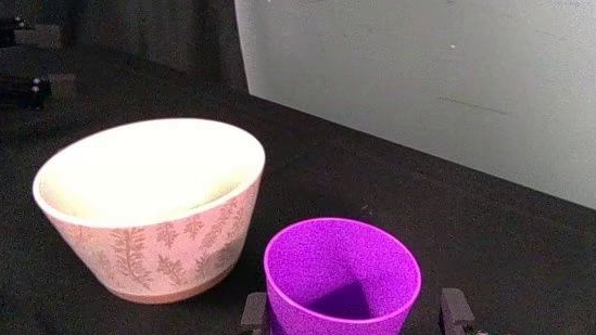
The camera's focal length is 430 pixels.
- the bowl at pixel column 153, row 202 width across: 0.131 m.
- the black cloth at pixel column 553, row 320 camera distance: 0.280 m.
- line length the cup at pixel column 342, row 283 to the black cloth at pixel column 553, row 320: 0.192 m.
